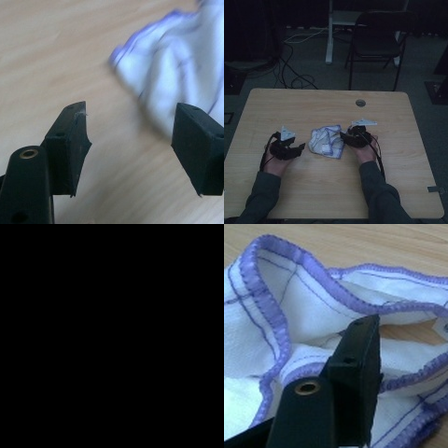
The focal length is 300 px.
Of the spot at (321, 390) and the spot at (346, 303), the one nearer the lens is the spot at (321, 390).
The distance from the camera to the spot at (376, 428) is 13.5 cm.
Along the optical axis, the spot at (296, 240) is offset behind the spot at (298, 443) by 20.1 cm.
